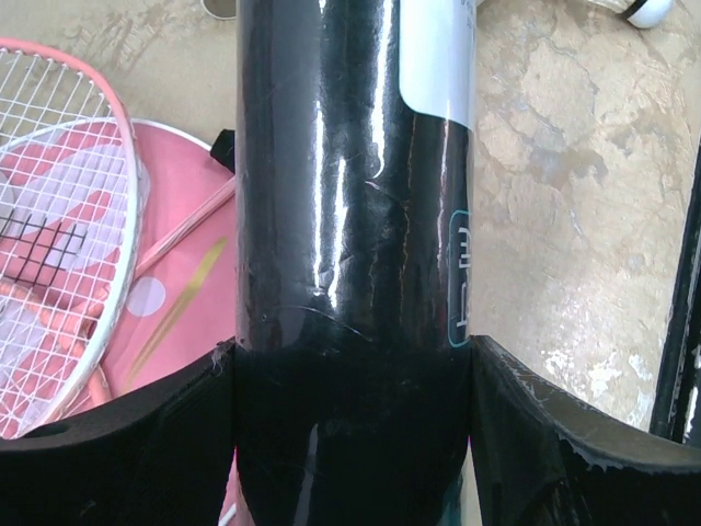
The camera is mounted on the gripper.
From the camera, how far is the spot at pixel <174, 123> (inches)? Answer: 11.8 inches
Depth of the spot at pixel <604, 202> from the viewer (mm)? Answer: 263 millimetres
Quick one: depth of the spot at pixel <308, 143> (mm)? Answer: 105 millimetres
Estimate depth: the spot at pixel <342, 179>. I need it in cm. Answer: 10.4 centimetres
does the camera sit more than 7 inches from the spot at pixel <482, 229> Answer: yep
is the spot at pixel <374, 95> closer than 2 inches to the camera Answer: nope
